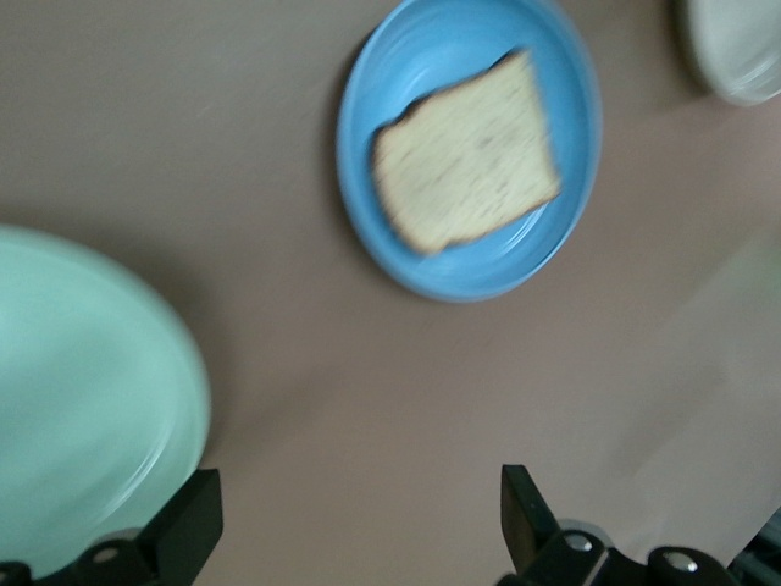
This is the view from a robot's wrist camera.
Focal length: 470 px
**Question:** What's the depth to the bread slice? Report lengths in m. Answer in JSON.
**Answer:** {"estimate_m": 0.301}

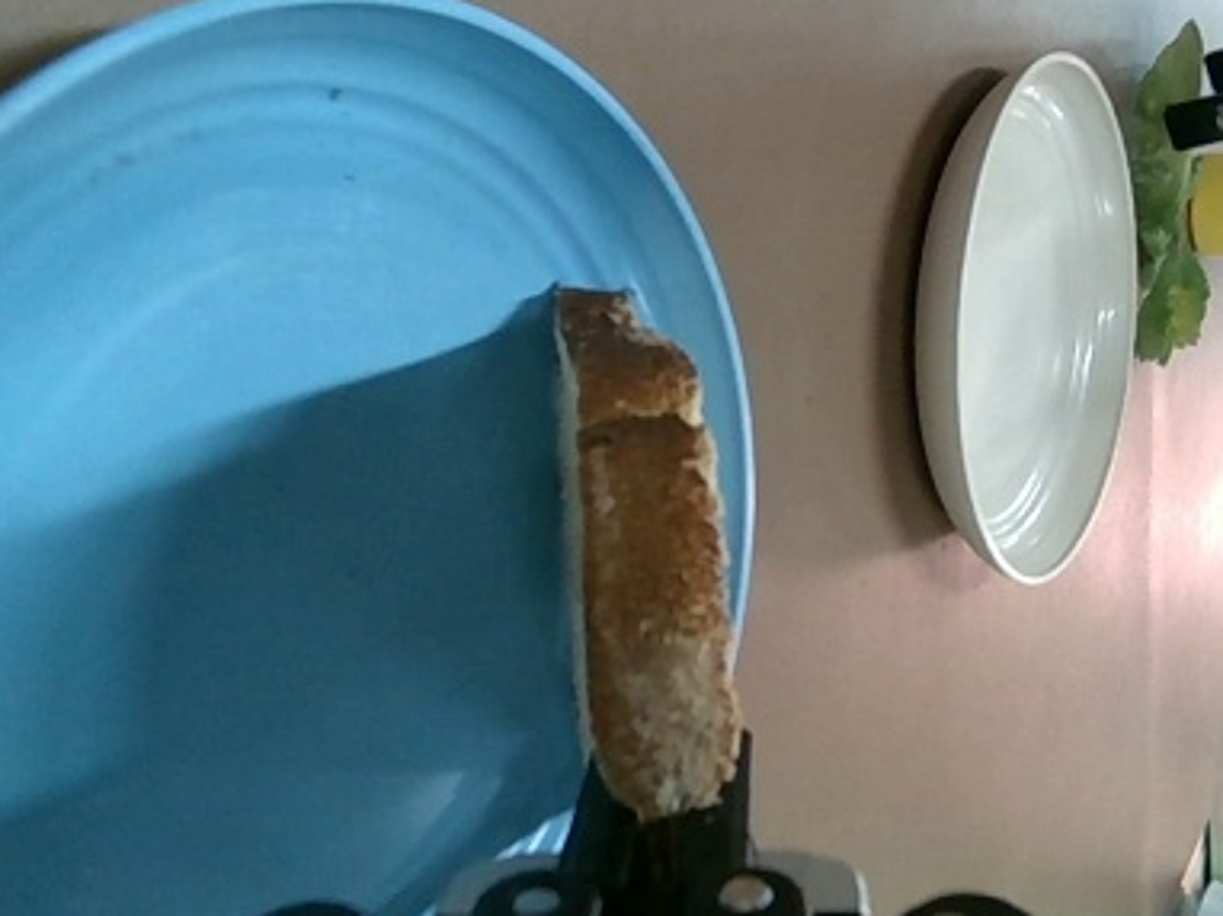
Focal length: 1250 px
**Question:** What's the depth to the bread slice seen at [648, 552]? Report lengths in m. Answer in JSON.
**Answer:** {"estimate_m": 0.146}

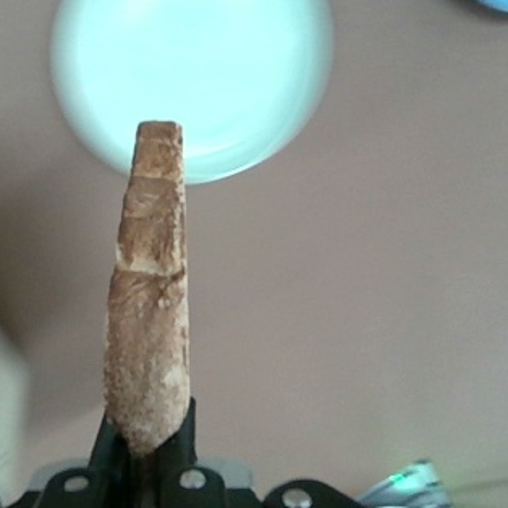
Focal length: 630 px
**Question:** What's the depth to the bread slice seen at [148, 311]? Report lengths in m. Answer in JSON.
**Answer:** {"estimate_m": 0.138}

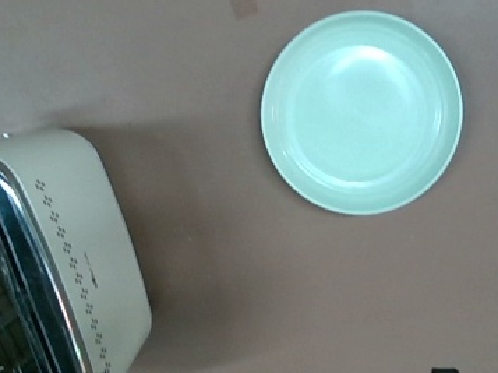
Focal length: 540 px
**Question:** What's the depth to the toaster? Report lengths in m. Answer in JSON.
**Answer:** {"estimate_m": 0.384}

